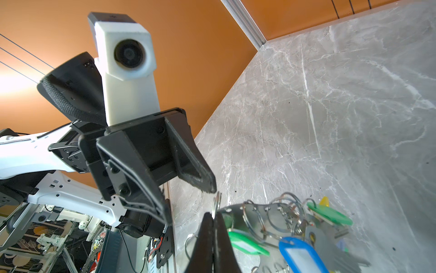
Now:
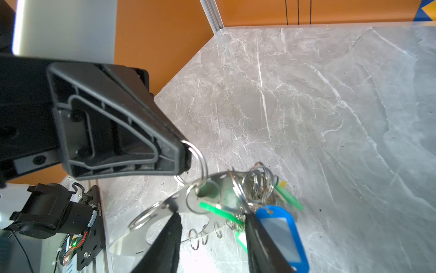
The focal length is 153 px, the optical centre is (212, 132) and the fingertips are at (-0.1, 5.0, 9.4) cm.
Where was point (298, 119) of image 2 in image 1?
[356, 130]
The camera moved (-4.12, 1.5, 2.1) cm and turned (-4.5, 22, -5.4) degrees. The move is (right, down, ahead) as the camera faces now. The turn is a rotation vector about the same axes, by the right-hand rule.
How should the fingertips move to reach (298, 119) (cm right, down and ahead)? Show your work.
In image 1: (356, 130)
Lens distortion: small
Corrected for the turn = (356, 130) rotated by (4.5, -22, 5.4) degrees = (272, 128)
Parallax in x = 272 - 298 = -26 px
Pixels from centre = 272 - 212 = 60 px
Depth = (focal length * move right - pixels from centre * move ahead) / parallax = (153 * (-4.12) - 60 * 2.1) / (-26) = (-630.36 - 126) / (-26) = -756.36 / (-26) = 29.1 cm
Right of the camera ≈ 16.3 cm
Down from the camera ≈ -2.2 cm
From the fingertips = (right, down, depth) - fingertips = (16.3, -2.2, 29.1) - (-0.1, 5.0, 9.4) = (16.4, -7.2, 19.7) cm
Between the fingers? no
